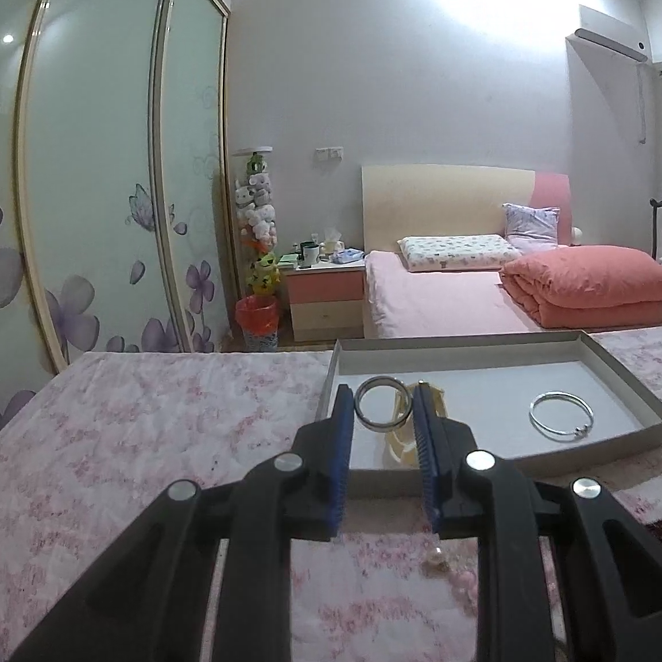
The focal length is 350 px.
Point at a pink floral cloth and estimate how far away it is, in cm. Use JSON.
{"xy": [115, 428], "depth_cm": 28.3}
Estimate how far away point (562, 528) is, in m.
0.061
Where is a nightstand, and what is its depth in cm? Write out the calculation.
Pixel: (326, 293)
Opposite edges: (322, 262), (327, 340)
Span in the image = √((327 - 322)² + (340 - 262)²) = 78 px
True span ≈ 46.3 cm
Distance from the camera = focal length × true span / span in the image = 350 × 46.3 / 78 = 207.8 cm
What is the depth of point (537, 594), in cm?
4.0
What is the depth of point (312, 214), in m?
2.161
